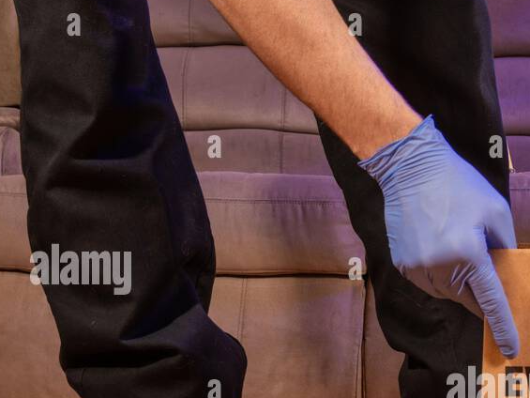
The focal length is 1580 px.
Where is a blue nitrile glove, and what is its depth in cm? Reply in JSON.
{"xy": [445, 226], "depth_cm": 125.5}
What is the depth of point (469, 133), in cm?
159.5
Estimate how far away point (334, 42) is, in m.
1.258
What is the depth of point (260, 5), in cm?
125.0
